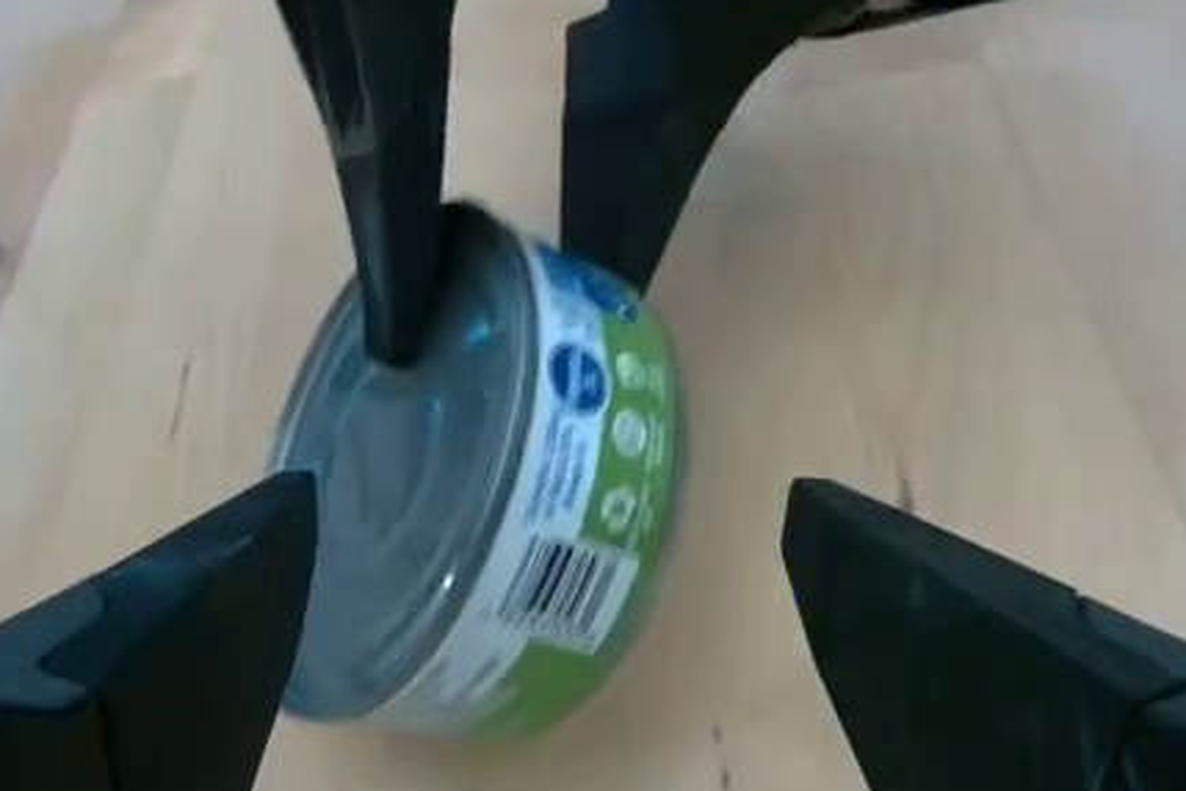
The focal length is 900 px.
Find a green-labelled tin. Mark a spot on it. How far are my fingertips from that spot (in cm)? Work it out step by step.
Where the fingertips would meet: at (552, 521), depth ≈ 11.0 cm
Green-labelled tin: at (490, 454), depth ≈ 12.0 cm
Ahead = object depth - fingertip depth = 12.0 - 11.0 = 1.0 cm
Right of the fingertips ≈ -0.7 cm
Down from the fingertips ≈ -0.7 cm
Straight-line distance = √(ahead² + right² + down²) = √(1.0² + (-0.7)² + (-0.7)²) = 1.4 cm
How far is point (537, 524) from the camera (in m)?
0.118
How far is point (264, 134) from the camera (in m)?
0.282
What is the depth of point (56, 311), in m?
0.264
